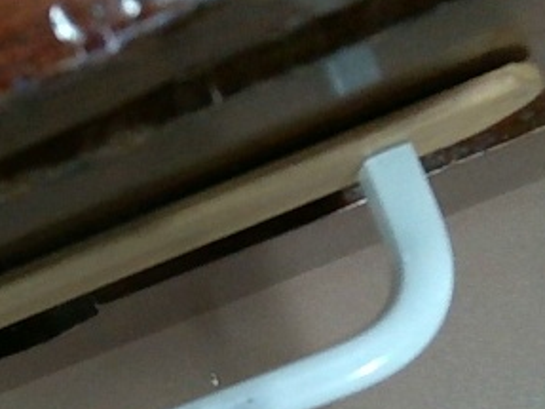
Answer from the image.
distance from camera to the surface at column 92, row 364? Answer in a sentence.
In this image, the depth of the surface at column 92, row 364 is roughly 25.8 cm.
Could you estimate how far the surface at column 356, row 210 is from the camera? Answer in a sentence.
The z-distance from the camera to the surface at column 356, row 210 is 16.5 cm.
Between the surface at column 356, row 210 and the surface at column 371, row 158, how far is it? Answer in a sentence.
A straight line from the surface at column 371, row 158 to the surface at column 356, row 210 would be 5.4 cm long.
